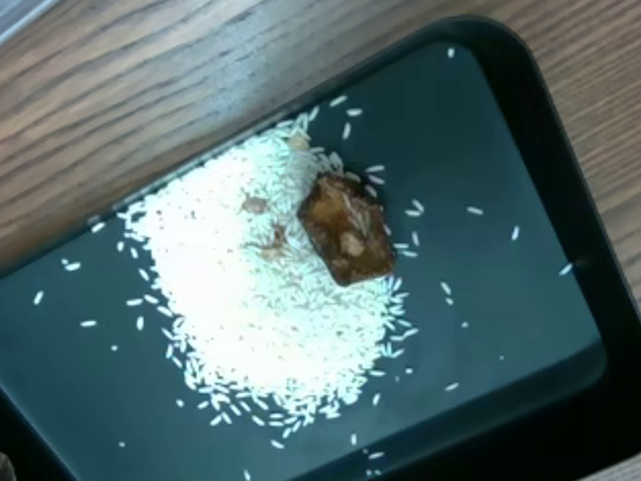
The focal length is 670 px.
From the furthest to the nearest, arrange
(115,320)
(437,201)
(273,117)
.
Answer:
1. (115,320)
2. (437,201)
3. (273,117)

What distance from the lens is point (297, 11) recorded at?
24.8 centimetres

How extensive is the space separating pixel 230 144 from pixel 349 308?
0.276ft

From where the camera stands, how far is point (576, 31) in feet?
0.81

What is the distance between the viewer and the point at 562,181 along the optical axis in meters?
0.25

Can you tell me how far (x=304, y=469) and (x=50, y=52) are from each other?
21.2 cm

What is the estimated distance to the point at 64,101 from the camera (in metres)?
0.26

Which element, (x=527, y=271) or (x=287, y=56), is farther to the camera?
(x=527, y=271)

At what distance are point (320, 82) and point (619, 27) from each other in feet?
0.38

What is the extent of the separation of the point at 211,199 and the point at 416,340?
10.6 centimetres

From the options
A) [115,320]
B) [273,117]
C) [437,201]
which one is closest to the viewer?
[273,117]

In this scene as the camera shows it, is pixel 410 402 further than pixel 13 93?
Yes

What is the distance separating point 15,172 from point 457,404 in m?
0.21

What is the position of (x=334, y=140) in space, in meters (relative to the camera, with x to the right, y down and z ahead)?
(0.006, -0.039, 0.260)

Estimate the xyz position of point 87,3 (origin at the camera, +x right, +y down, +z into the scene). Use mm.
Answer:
(-87, -88, 249)

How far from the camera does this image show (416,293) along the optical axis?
0.922 ft

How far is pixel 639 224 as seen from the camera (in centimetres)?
27.2

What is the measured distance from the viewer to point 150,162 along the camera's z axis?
0.27 meters

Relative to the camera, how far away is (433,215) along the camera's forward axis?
0.884 feet

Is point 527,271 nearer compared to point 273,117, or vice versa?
point 273,117

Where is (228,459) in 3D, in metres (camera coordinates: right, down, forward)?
(-0.043, 0.103, 0.311)

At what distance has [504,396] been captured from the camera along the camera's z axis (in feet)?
0.98

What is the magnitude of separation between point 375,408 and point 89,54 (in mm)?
191
